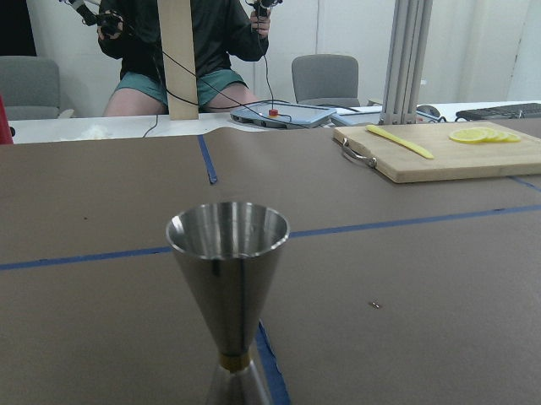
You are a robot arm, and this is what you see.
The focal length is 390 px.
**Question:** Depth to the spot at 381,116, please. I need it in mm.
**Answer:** 753 mm

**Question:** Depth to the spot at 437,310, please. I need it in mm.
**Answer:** 278 mm

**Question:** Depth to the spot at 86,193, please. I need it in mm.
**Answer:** 454 mm

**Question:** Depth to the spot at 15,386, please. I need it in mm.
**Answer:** 218 mm

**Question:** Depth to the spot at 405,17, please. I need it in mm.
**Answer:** 708 mm

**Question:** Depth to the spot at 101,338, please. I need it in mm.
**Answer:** 251 mm

